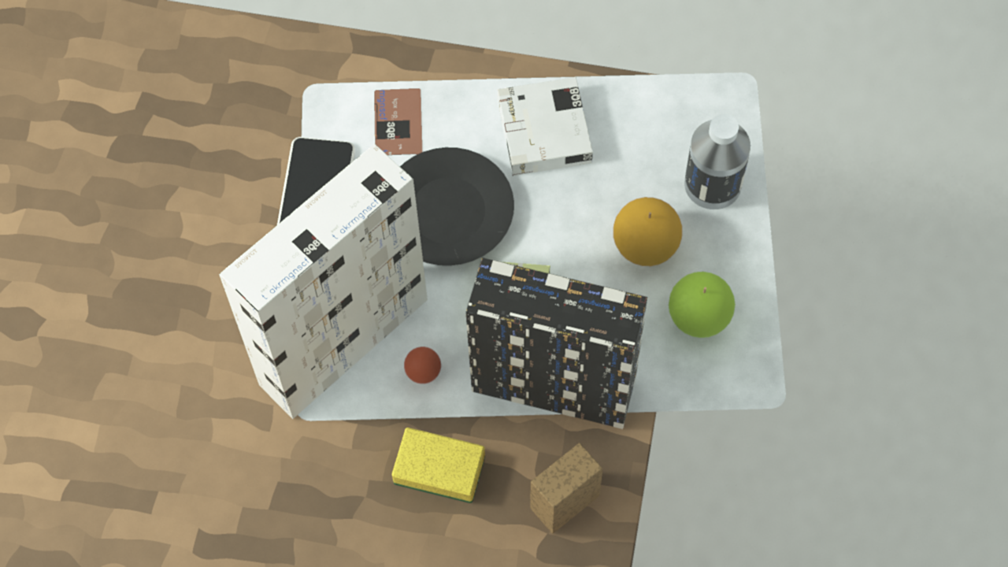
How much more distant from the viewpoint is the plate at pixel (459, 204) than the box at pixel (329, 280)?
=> 0.9 ft.
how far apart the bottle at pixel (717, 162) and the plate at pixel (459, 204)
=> 1.0 ft.
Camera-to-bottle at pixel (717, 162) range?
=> 6.5 ft.
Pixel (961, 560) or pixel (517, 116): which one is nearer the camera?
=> Pixel (517, 116).
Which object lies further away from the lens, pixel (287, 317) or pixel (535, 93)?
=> Pixel (535, 93).
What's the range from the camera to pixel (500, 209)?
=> 6.8 ft.
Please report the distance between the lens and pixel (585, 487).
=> 6.1 ft.
